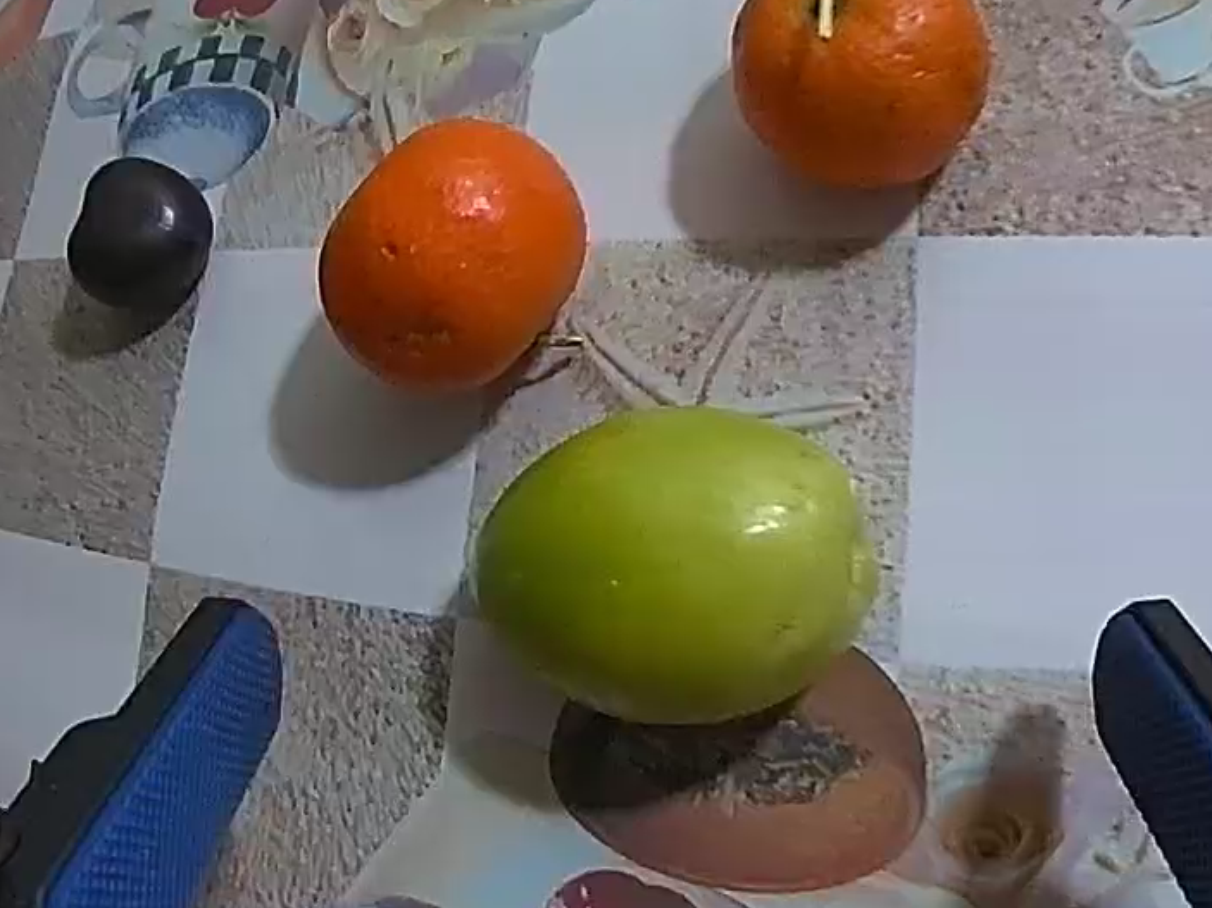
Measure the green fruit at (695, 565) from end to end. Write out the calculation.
Physical size ≈ 4.9 cm
Endpoints: (473, 565), (874, 565)
Apparent size = 874 - 473 = 401 px
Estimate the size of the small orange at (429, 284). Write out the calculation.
Physical size ≈ 3.9 cm
Endpoints: (365, 365), (542, 145)
Apparent size = √((542 - 365)² + (365 - 145)²) = 282 px
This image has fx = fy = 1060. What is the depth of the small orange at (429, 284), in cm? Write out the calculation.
Depth = focal length × physical size / apparent size = 1060 × 3.9 / 282 = 14.7 cm
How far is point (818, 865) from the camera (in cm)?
12.9
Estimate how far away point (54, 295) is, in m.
0.20
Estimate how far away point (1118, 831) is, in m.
0.12
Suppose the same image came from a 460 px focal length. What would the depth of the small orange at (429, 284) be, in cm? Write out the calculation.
Depth = focal length × physical size / apparent size = 460 × 3.9 / 282 = 6.4 cm
